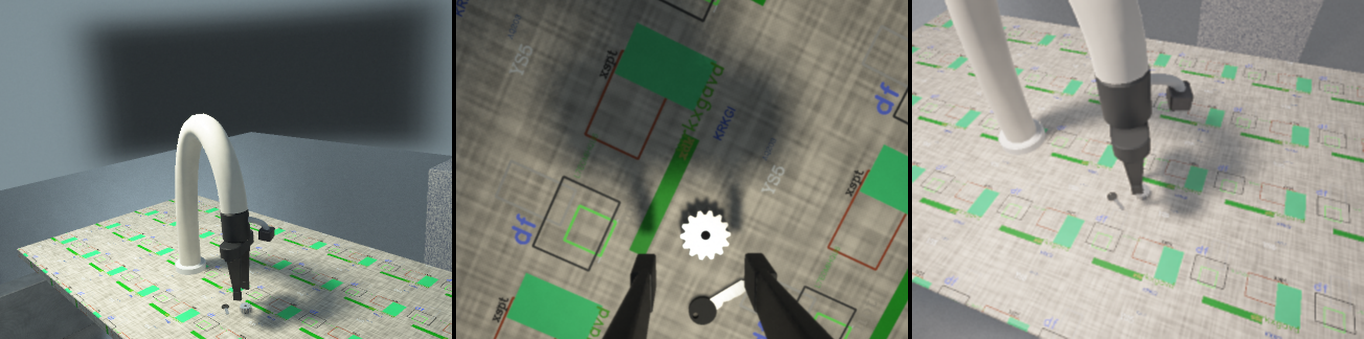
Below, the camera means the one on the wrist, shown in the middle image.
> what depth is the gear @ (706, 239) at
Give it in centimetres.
17.7 centimetres
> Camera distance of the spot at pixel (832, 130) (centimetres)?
18.5 centimetres
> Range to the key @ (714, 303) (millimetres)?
190 millimetres
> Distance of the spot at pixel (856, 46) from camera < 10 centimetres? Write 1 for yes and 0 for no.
0
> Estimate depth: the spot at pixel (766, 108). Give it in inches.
7.2 inches
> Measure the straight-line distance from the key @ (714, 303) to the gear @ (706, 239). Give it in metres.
0.047 metres
